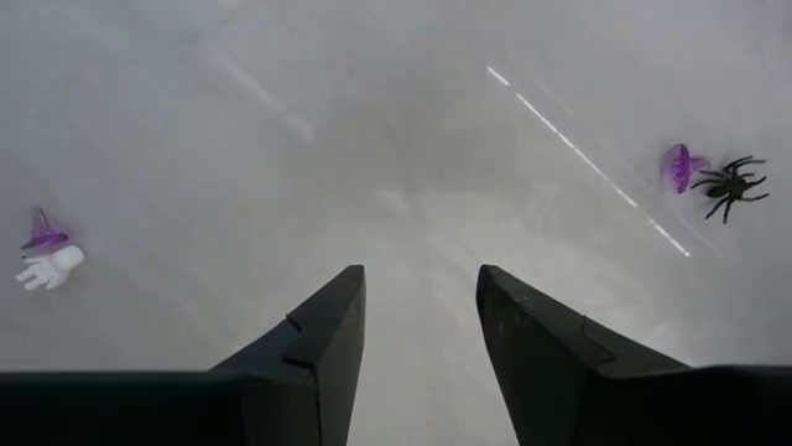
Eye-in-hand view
how much to nudge the hand left or right for the black spider
(Unit: m) Round it. Answer in a sentence.
Compared with the fingertips, the black spider sits off to the side by 0.16 meters right.

Robot, how far forward along the gripper's axis is the small white skeleton from your fingertips (m)? Round it. Answer in a sentence.
To be level with the small white skeleton, the gripper must still advance 0.09 meters.

How much do the fingers need to go left or right to get in line with the small white skeleton (m)? Round it. Answer in a sentence.
The horizontal offset in the image from the tool tip to the small white skeleton is 0.19 meters left.

how far ahead of the gripper tips is the black spider along its axis
(Unit: m) Round it. Answer in a sentence.
The forward offset of the black spider from the gripper's fingertips along the gripper's pointing direction is 0.10 meters.

